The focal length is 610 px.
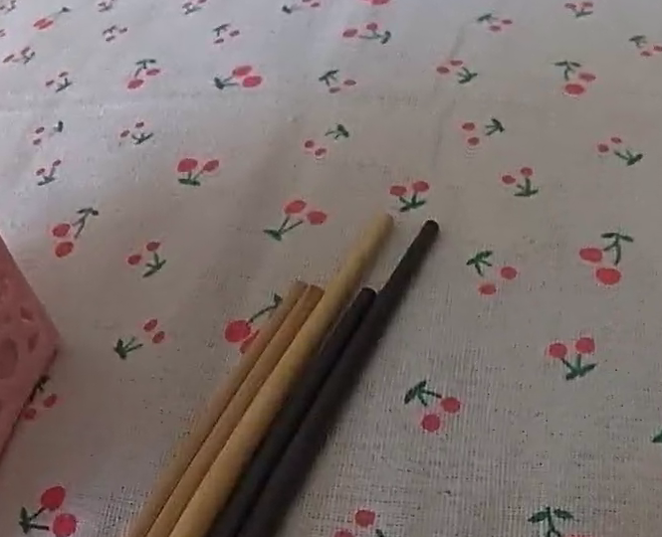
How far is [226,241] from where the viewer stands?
0.197 meters

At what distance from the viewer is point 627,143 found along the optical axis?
19.9 centimetres

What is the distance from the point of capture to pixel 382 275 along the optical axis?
0.180 m

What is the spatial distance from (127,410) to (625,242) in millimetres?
127

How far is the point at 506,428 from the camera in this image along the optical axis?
146 mm

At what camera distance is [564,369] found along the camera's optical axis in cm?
15.3

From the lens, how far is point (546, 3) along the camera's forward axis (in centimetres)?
25.5

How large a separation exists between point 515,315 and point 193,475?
8.0cm

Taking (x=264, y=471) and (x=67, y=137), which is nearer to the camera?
(x=264, y=471)

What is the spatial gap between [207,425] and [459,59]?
5.77 inches

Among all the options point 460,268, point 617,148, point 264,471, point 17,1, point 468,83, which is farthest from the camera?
point 17,1

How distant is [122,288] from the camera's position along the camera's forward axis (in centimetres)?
19.3

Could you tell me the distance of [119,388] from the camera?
0.171m

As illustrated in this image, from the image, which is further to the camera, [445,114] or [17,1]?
[17,1]

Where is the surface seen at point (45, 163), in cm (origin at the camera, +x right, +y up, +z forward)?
(-9.8, 3.7, 23.6)

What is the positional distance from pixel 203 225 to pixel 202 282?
2.1 centimetres

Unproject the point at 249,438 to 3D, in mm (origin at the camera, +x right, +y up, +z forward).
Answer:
(-18, -35, 151)

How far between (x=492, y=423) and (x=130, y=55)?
0.203 m

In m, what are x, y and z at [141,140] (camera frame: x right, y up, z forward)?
(-0.062, 0.042, 0.234)

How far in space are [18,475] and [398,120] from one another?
0.470ft

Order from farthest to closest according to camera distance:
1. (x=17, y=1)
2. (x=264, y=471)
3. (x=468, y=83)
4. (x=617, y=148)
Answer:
(x=17, y=1)
(x=468, y=83)
(x=617, y=148)
(x=264, y=471)

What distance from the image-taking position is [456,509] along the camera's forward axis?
0.136m

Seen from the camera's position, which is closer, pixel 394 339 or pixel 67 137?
pixel 394 339
